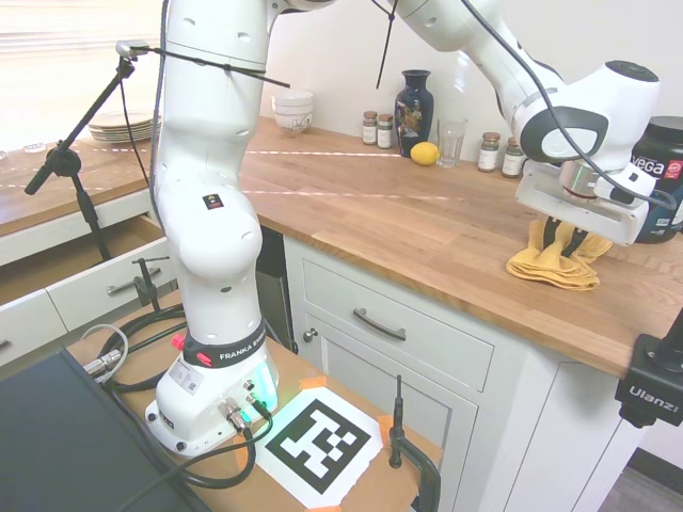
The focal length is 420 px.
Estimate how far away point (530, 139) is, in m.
0.580
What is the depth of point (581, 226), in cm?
69.8
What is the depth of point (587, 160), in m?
0.610
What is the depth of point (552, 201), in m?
0.710
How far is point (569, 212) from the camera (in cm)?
69.9
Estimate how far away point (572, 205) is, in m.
0.688
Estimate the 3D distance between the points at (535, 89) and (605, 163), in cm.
14.8
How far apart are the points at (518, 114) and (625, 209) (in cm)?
21.7
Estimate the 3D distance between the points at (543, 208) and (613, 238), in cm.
11.5
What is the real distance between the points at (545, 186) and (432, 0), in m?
0.381
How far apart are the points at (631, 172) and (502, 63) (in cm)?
25.2
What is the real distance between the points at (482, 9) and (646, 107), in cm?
26.1
